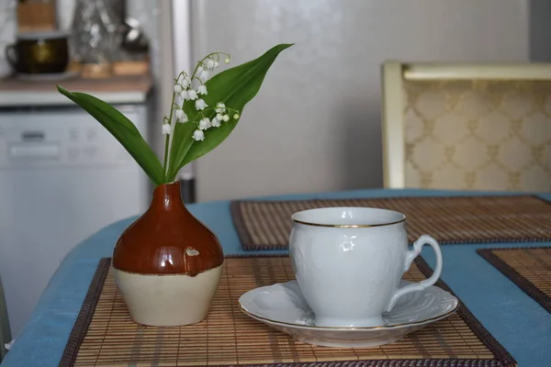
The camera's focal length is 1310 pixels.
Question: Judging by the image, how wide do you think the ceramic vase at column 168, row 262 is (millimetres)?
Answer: 79 millimetres.

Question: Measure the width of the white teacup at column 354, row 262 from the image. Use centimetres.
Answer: 8.4 centimetres.

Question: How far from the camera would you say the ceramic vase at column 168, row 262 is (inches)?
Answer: 37.1 inches.

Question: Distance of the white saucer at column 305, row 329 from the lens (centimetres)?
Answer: 88.7 centimetres.

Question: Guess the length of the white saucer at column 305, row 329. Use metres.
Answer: 0.150 metres.

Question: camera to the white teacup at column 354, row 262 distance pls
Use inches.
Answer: 35.5 inches.

